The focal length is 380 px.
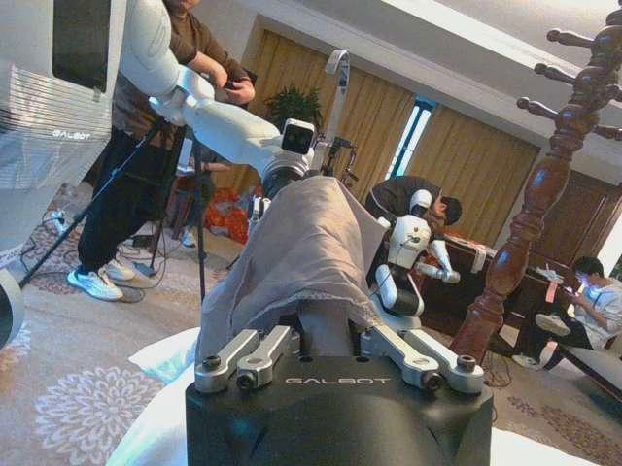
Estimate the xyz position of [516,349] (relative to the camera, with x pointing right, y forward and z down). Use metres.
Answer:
(1.988, 3.568, 1.070)

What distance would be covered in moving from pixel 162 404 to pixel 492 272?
831 mm

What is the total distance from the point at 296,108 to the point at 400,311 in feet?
9.279

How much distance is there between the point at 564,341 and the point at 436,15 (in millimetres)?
3064

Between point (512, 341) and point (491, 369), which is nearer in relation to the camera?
point (491, 369)

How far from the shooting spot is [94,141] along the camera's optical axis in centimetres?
34.7

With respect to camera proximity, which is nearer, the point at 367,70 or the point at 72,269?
the point at 72,269

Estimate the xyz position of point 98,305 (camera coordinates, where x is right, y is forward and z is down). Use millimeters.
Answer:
(-999, 1820, 334)

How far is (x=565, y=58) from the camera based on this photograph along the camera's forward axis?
3.264m

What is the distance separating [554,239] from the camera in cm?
453.8

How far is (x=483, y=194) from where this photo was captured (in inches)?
207.95

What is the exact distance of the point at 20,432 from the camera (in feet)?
3.573

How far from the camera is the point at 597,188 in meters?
4.381

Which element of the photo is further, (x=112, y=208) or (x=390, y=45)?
(x=390, y=45)

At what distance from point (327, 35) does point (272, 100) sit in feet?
3.054

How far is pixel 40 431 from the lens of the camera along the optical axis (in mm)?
1113

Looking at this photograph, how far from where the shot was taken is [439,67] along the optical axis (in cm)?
424.0

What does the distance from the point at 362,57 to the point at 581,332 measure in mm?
3484

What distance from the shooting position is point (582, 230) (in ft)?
14.680

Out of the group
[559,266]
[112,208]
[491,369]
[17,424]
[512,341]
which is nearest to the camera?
[17,424]

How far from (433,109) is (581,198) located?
2.076 metres

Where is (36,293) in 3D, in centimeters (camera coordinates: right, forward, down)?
(-122.7, 171.6, 26.3)

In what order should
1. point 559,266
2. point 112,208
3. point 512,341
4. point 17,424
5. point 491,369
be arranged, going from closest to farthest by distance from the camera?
point 17,424
point 112,208
point 491,369
point 512,341
point 559,266
